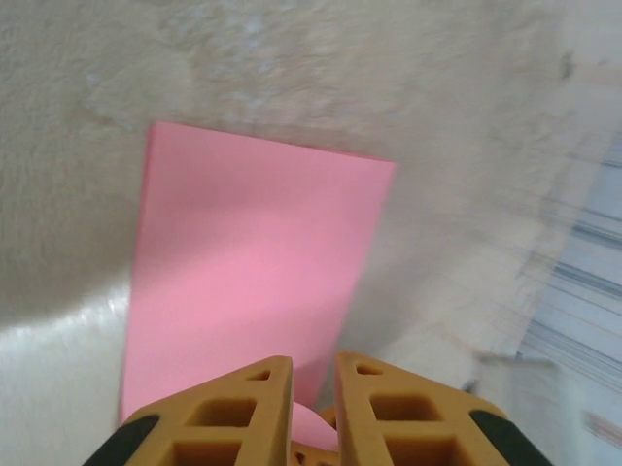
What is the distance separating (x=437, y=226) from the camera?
21.9 centimetres

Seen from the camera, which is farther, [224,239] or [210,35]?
[224,239]

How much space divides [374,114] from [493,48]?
3.64 inches

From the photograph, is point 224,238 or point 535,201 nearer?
point 224,238

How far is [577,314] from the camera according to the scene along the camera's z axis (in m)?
0.607

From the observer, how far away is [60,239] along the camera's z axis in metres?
0.083

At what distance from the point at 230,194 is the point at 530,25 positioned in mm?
200

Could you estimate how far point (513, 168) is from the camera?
27.3 cm

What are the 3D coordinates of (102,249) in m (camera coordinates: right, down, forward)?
(-0.049, 0.004, 0.090)

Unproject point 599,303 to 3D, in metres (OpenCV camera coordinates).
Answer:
(0.455, 0.113, 0.583)

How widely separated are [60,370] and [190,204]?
0.052m

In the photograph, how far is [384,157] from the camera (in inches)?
6.14

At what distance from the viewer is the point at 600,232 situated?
56.5 cm

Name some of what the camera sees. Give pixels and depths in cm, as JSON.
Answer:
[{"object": "table", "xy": [88, 87], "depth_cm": 7.6}]

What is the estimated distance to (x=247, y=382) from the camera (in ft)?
0.247

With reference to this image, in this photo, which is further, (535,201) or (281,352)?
(535,201)

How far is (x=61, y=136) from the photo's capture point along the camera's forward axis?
0.075 m

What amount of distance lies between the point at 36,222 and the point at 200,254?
0.042 metres
